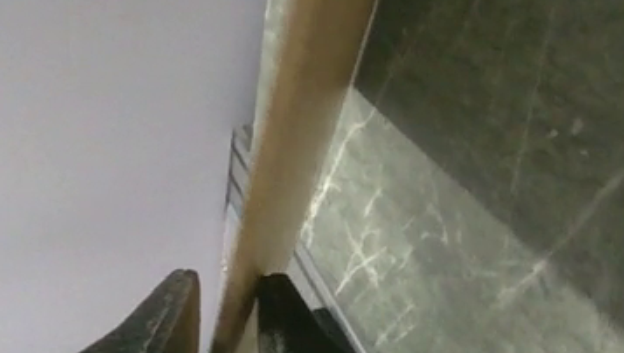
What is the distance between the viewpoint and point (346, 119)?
17.90 inches

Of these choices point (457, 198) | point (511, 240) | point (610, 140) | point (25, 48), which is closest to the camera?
point (610, 140)

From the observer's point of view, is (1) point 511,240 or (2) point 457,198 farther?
(2) point 457,198

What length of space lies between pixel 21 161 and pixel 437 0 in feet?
1.22

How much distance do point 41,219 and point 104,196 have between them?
55 millimetres

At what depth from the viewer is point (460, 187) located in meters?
0.35

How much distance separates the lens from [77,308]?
0.69m

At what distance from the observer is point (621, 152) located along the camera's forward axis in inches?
10.36

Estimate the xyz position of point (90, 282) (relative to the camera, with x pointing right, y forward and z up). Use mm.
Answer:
(-203, 679, -97)

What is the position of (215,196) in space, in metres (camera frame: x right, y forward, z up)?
(-0.089, 0.688, -0.019)

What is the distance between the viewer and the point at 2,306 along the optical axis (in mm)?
651

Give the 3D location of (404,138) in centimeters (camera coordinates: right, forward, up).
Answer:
(4.7, 39.6, 1.9)

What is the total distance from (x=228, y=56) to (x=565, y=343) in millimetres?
380

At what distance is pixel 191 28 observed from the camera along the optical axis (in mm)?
576

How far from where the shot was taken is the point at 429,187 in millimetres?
380

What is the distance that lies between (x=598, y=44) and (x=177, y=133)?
42.1 cm

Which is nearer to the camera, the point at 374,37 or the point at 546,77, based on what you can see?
the point at 546,77

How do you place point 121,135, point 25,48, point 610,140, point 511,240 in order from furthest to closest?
point 121,135 → point 25,48 → point 511,240 → point 610,140

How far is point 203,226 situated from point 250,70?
0.16 metres

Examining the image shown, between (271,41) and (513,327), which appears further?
(271,41)

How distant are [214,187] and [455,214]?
355 millimetres

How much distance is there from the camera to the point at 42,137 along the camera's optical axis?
22.75 inches

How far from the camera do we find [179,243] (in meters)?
0.70
